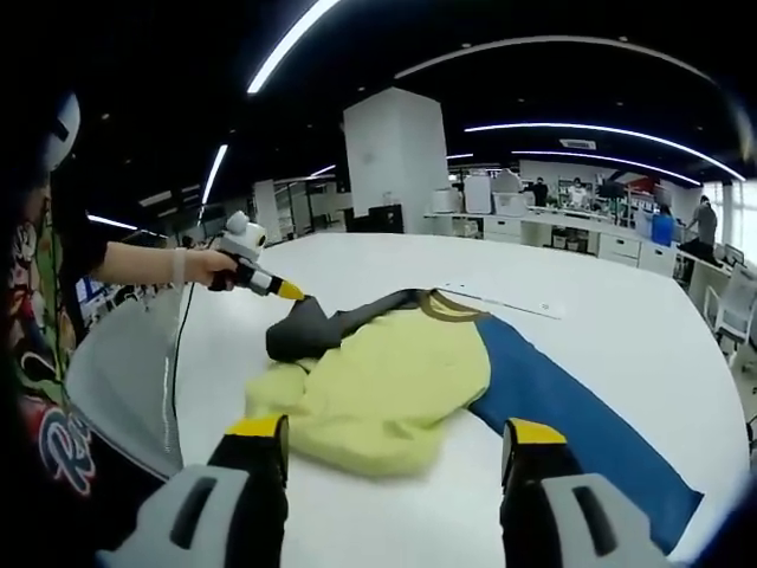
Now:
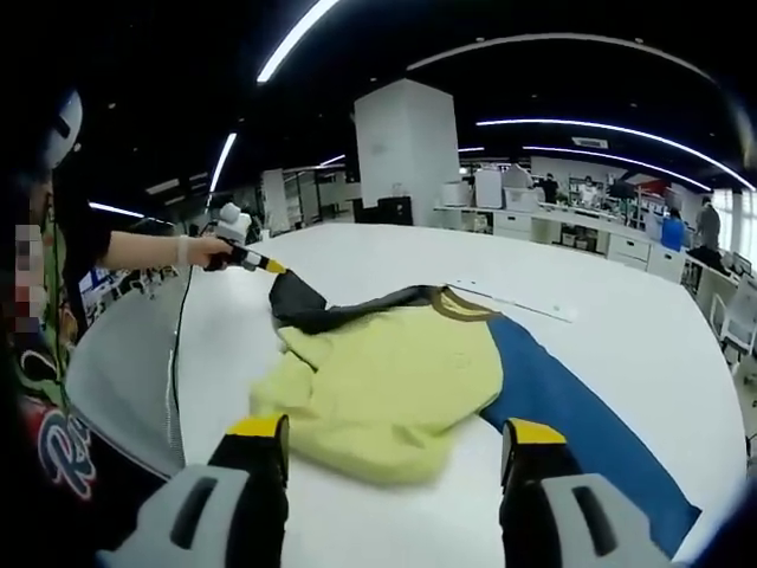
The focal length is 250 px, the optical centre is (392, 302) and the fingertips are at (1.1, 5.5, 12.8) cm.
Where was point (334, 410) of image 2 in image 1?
[325, 406]
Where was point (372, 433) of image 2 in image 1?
[363, 427]
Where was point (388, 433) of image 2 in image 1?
[379, 428]
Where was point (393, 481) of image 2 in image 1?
[384, 473]
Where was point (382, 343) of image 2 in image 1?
[372, 345]
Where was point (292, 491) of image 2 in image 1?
[291, 490]
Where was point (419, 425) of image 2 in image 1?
[409, 419]
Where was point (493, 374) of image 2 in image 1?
[481, 370]
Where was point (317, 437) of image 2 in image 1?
[308, 431]
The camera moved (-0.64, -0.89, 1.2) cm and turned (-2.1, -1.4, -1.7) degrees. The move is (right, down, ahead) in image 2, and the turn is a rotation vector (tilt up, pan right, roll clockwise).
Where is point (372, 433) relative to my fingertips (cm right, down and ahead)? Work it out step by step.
Same point in image 1: (363, 427)
Lens distortion: too large to triangulate
Depth ≈ 19.4 cm
Right of the camera ≈ -1.7 cm
Down from the camera ≈ 11.3 cm
Offset = (right, down, depth) - fingertips = (-1.7, 11.3, 19.4) - (1.1, 5.5, 12.8) = (-2.8, 5.8, 6.6) cm
Would closing now pinch that exact spot? no
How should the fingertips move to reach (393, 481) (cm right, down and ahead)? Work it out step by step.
Same point in image 1: (384, 473)
Lens distortion: too large to triangulate
Depth ≈ 16.2 cm
Right of the camera ≈ 0.0 cm
Down from the camera ≈ 14.1 cm
Offset = (right, down, depth) - fingertips = (0.0, 14.1, 16.2) - (1.1, 5.5, 12.8) = (-1.1, 8.6, 3.4) cm
Would closing now pinch that exact spot? no
